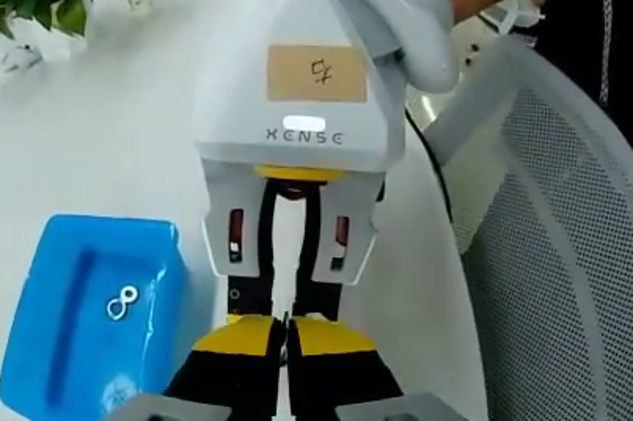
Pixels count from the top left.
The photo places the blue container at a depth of eight inches.
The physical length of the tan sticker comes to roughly one inch.
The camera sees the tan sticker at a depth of three inches.
